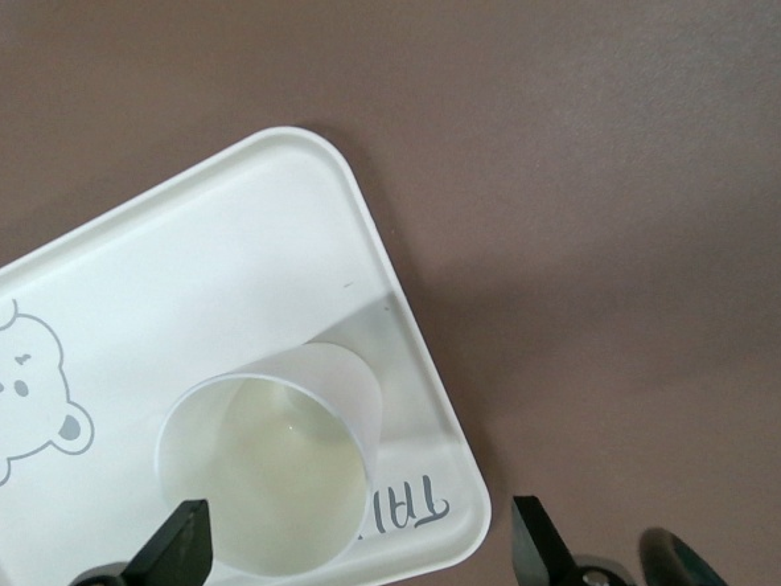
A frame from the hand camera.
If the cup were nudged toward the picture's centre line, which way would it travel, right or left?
right

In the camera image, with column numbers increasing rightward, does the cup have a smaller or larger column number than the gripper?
smaller

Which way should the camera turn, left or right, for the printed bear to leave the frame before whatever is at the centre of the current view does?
right

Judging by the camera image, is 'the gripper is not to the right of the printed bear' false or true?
false

